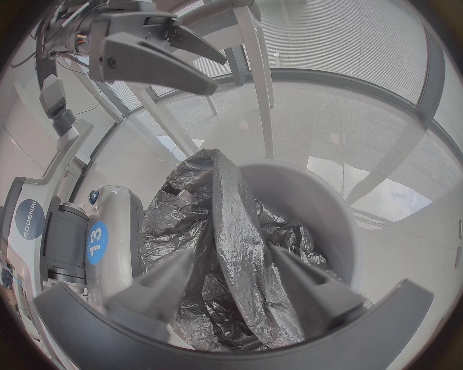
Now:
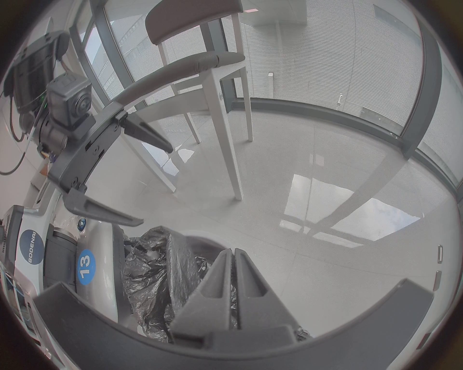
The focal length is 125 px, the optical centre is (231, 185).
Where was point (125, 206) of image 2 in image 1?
[142, 186]
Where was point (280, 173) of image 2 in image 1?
[308, 133]
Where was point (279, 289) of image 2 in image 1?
hidden
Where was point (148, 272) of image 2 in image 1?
[179, 225]
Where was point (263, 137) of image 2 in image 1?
[282, 103]
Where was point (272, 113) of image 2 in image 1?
[287, 82]
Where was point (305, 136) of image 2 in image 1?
[325, 100]
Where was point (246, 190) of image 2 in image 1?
[275, 151]
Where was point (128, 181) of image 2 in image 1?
[143, 162]
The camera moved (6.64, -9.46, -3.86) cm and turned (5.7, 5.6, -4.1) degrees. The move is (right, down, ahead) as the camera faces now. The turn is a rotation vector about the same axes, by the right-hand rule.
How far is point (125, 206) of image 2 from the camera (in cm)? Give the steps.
In image 1: (142, 186)
Lens distortion: too large to triangulate
Estimated depth ≈ 58.7 cm
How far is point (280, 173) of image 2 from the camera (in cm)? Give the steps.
In image 1: (308, 133)
Lens distortion: too large to triangulate
Estimated depth ≈ 52.2 cm
